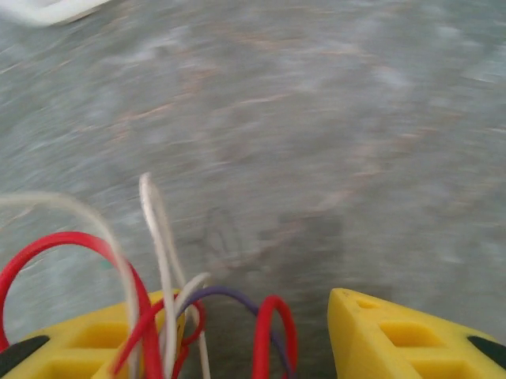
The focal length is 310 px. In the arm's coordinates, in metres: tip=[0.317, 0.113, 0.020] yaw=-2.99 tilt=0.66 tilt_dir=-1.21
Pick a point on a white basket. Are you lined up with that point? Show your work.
White basket: pixel (27, 12)
Spot straight below the gripper: (260, 299)
Error right in the image ≈ -0.085 m
Error up in the image ≈ 0.101 m
Image right, in the arm's axes = (cos(yaw), sin(yaw)) = (cos(-2.99), sin(-2.99)) = (-0.989, -0.151)
Image up, in the arm's axes = (-sin(yaw), cos(yaw)) = (0.151, -0.989)
Move = error right · image right + error up · image up = -0.085 · (-0.989, -0.151) + 0.101 · (0.151, -0.989) = (0.099, -0.087) m
Target = tip + move = (0.317, 0.113) + (0.099, -0.087) = (0.416, 0.026) m
Length of the move = √(0.099² + (-0.087)²) = 0.132 m
Lined up (within 0.02 m)? 0.132 ≥ 0.02, so no
